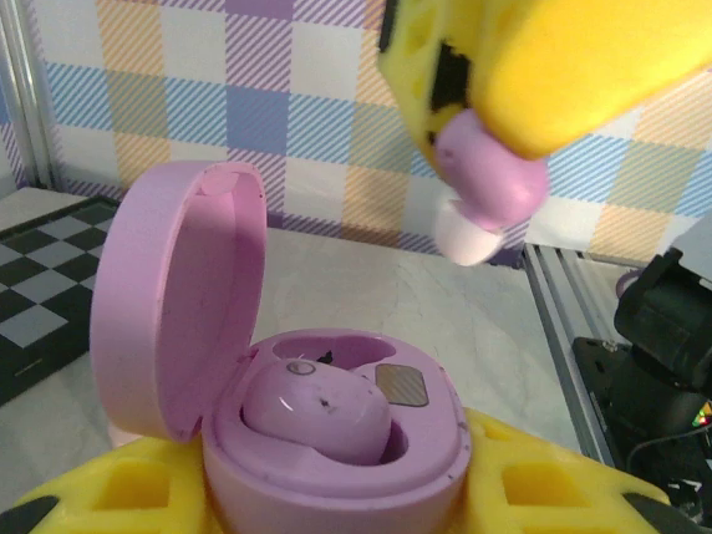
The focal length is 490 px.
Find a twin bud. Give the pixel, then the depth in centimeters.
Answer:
[318,411], 6.3 centimeters

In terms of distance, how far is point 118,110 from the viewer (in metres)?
0.684

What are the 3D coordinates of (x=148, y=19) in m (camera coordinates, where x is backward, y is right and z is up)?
(-0.617, -0.271, 0.324)

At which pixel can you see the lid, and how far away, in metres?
(181,296), 0.073 metres

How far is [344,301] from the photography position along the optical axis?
0.536 meters

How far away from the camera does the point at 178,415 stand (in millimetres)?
66

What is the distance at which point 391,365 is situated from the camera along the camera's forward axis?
0.292 ft

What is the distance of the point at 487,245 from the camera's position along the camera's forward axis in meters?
0.086

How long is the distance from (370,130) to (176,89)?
0.275 metres

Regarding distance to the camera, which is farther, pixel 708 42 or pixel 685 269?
pixel 685 269

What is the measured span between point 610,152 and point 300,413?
26.82 inches

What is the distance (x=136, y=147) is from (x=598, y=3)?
2.469 ft

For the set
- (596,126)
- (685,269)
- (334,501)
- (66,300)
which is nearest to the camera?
(334,501)

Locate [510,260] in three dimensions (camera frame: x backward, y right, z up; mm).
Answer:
(-725, 226, 9)

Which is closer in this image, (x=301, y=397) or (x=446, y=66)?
(x=301, y=397)

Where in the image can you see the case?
[330, 458]

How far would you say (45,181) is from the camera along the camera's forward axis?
2.379 ft

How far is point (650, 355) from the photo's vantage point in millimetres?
391

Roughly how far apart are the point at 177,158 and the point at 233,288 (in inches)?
26.90

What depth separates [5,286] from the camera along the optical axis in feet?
1.374
